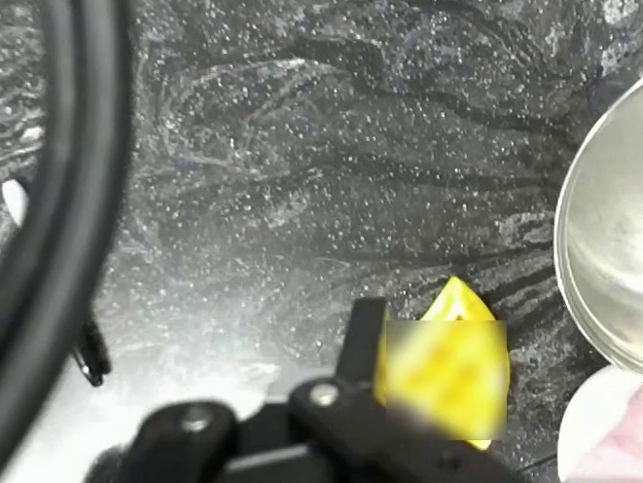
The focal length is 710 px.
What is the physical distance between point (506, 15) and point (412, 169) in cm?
10.1

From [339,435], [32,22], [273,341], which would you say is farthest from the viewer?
[273,341]

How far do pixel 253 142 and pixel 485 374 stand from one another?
0.641 ft

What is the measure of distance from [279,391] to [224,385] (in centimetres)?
3.8

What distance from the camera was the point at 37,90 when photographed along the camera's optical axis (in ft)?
1.397

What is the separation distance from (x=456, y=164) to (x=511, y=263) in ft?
0.235

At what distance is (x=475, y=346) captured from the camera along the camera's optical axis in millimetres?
419

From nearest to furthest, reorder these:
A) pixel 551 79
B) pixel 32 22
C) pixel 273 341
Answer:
1. pixel 551 79
2. pixel 32 22
3. pixel 273 341

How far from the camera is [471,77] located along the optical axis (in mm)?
394

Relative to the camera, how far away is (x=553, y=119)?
0.395 m

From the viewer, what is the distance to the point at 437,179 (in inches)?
16.38

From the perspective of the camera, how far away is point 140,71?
1.369 ft

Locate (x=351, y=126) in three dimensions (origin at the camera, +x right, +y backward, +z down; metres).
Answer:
(0.018, -0.412, -0.066)

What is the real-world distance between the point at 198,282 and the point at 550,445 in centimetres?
25.6

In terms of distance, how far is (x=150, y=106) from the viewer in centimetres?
42.3

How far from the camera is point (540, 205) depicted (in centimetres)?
41.3

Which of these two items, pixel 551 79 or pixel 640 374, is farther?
pixel 551 79

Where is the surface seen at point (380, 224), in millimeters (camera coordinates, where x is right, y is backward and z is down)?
(36, -430, -10)

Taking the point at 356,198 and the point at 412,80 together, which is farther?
the point at 356,198

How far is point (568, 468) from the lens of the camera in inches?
16.78

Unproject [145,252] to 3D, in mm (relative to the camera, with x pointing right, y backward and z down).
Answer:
(-103, -454, 7)

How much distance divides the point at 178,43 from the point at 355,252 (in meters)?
0.153

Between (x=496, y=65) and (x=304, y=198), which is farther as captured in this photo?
(x=304, y=198)
